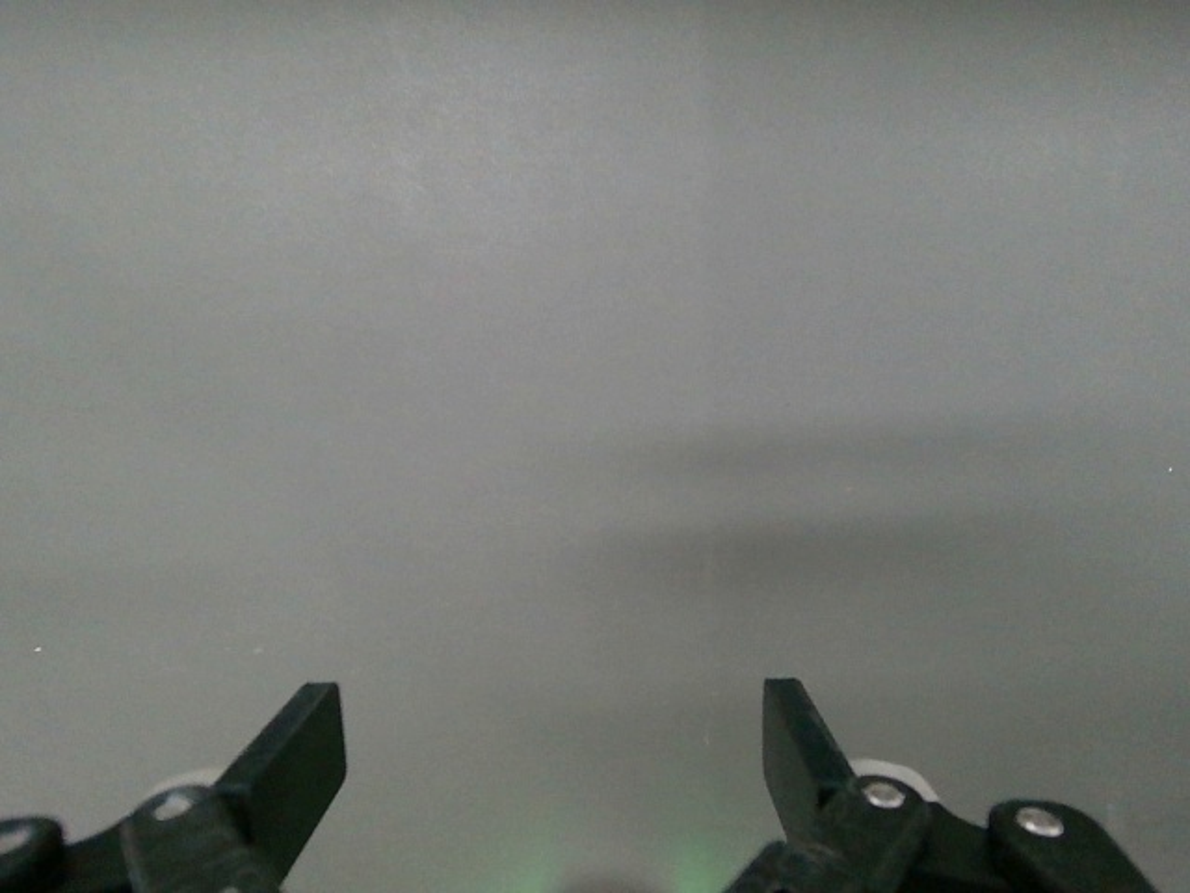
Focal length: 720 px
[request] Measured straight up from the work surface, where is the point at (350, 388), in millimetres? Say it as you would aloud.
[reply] zero millimetres
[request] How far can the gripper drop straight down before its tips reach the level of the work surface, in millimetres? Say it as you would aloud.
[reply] three hundred ninety-eight millimetres
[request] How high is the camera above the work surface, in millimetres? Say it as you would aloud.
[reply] five hundred forty-two millimetres
